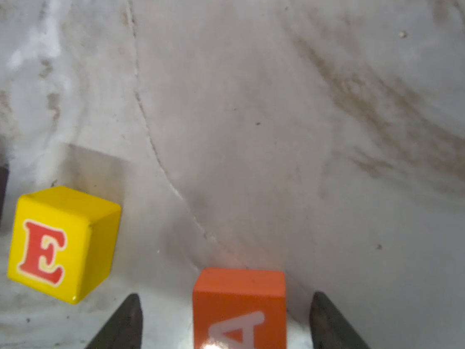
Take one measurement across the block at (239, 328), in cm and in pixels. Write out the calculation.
Physical size ≈ 2.9 cm
Edges: (193, 328), (286, 328)
Size in the image = 286 - 193 = 93 px
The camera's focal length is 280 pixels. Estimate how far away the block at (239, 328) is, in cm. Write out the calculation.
Distance = focal length · physical size / size in the image = 280 · 2.9 / 93 = 8.7 cm
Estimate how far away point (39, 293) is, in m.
0.117
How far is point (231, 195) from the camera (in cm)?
10.1
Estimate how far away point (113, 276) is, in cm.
11.1
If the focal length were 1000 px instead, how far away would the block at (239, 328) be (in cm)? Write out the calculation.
Distance = focal length · physical size / size in the image = 1000 · 2.9 / 93 = 31.2 cm
